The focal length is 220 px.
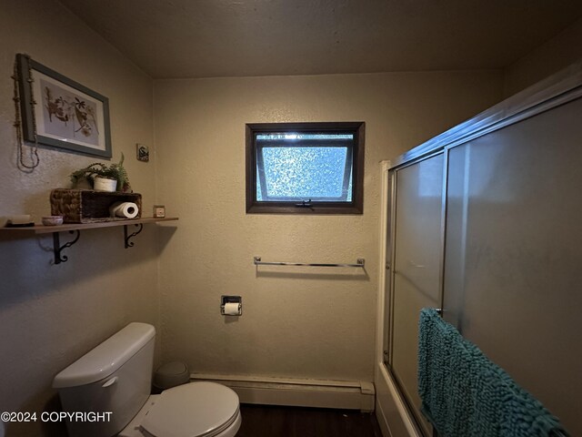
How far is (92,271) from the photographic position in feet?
3.72

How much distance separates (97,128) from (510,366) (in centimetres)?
196

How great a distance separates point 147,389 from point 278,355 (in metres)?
0.79

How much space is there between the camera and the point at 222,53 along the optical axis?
1.28m

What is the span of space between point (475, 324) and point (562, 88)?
0.73m

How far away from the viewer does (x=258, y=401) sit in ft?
5.14

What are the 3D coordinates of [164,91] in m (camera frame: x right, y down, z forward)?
(-0.88, -0.88, 1.56)

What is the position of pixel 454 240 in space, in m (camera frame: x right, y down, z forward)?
(0.65, 0.09, 0.89)

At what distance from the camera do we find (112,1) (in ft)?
3.14

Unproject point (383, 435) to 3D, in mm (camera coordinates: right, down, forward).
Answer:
(558, 1312, 1355)

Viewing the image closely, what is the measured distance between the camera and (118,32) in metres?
1.14

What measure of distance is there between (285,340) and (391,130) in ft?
5.28

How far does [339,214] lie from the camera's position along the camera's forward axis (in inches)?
60.1

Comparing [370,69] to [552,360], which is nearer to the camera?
[552,360]

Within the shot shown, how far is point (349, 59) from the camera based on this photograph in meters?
1.33

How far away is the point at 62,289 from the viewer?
3.26 feet

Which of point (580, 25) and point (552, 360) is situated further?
point (580, 25)

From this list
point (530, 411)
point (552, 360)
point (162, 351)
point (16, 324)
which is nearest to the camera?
point (530, 411)

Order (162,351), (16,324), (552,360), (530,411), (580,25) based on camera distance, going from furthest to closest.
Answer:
(162,351) → (580,25) → (16,324) → (552,360) → (530,411)

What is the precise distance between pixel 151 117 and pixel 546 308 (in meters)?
2.13

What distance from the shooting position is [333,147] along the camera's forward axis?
1566mm

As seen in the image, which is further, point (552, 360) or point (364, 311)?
point (364, 311)

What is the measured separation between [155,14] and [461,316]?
182 centimetres
